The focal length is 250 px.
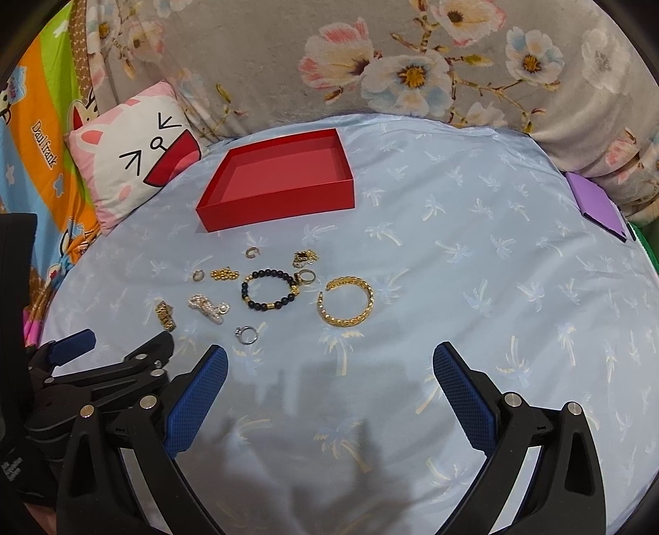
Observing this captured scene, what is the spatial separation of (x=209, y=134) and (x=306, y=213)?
53.9 centimetres

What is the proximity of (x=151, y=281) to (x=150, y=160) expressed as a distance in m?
0.37

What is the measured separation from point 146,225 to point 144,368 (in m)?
0.47

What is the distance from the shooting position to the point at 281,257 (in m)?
0.32

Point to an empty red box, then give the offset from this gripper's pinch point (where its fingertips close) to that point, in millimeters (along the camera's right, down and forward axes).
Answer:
[280,210], offset (-75, -134, 230)

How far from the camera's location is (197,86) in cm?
47.9

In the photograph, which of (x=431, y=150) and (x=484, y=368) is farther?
(x=431, y=150)

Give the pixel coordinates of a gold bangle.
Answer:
[348, 300]

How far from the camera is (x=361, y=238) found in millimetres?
326

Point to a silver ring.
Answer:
[246, 334]

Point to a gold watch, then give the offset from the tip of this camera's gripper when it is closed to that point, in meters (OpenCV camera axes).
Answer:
(164, 315), offset (-0.207, 0.012, 0.136)

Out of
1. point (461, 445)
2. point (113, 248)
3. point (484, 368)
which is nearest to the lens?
point (461, 445)

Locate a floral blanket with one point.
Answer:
(412, 61)

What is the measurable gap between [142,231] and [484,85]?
32.78 inches

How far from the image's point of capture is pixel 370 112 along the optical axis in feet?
1.78

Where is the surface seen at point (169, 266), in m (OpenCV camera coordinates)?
(-0.246, -0.017, 0.335)

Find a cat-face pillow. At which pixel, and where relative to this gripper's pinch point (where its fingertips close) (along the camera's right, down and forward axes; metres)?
[132, 156], offset (-0.484, -0.329, 0.297)

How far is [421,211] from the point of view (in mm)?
348

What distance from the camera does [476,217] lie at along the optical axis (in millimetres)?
331

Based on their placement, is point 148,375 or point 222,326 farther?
point 222,326

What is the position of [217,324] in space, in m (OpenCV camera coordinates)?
(-0.127, 0.053, 0.262)

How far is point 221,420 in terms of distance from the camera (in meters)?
0.19

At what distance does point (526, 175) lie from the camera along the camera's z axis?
1.309 ft
